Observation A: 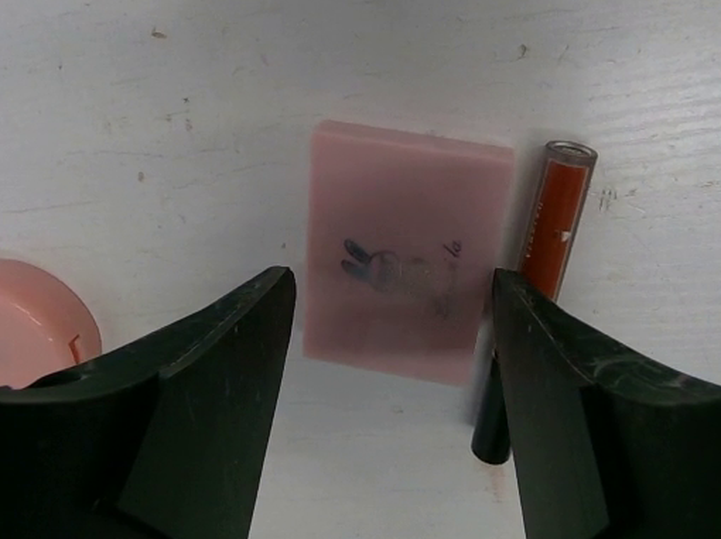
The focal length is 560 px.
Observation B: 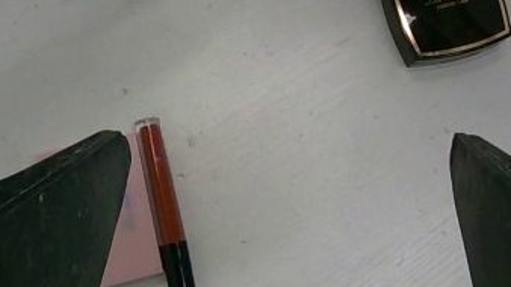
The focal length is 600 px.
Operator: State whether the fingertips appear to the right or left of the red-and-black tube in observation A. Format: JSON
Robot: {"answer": "left"}
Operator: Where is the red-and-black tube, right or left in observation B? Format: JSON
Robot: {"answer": "left"}
